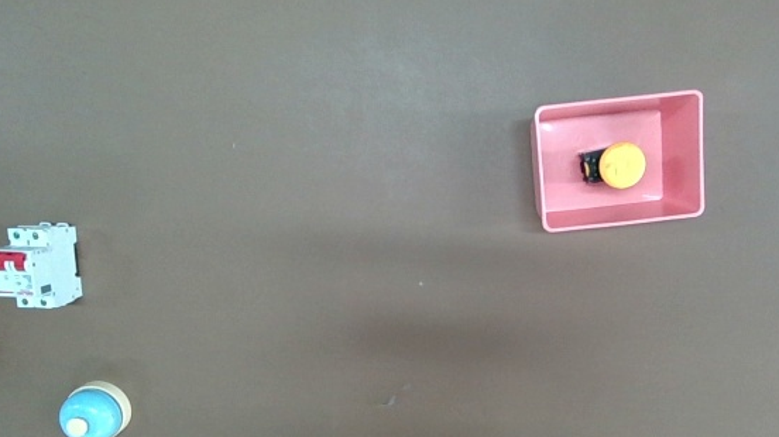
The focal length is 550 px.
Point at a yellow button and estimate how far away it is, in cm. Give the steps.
Position in the image: (623, 162)
Edges: (599, 165), (645, 165)
Size in pixels = 645 - 599 = 46 px
True size: about 3.9 cm
Distance = focal length * true size / size in pixels = 550 * 3.9 / 46 = 46.6 cm
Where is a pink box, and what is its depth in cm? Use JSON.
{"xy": [663, 123], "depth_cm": 52.9}
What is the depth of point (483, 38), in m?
0.518
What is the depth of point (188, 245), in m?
0.555
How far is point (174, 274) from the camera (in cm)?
56.0
